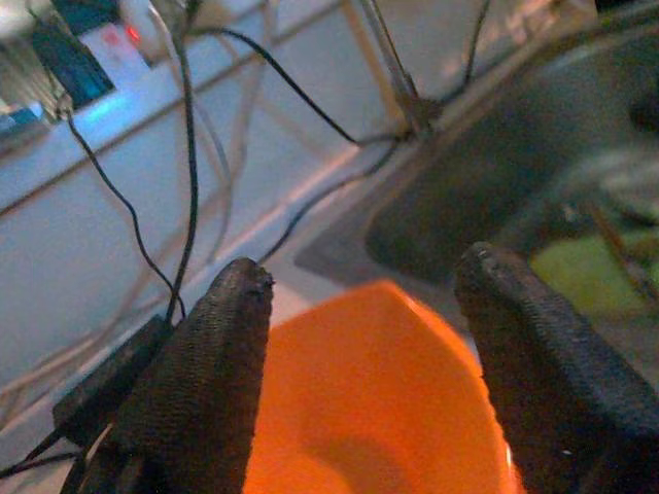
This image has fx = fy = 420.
more distant of the spot at column 47, row 208 / the spot at column 473, row 82: the spot at column 473, row 82
the spot at column 314, row 139 z-depth: 53 centimetres
the spot at column 325, row 212 distance to camera: 52 centimetres
the spot at column 63, row 385 depth estimate: 42 centimetres
camera-nearest of the spot at column 320, row 60 and the spot at column 49, row 160: the spot at column 49, row 160
the spot at column 47, row 208 → the spot at column 63, row 385 length: 18 centimetres
